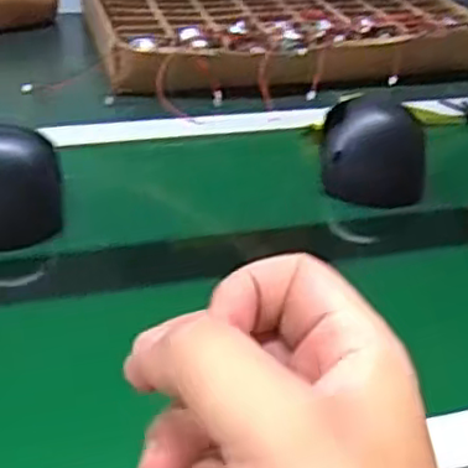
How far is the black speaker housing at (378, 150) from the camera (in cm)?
70.8
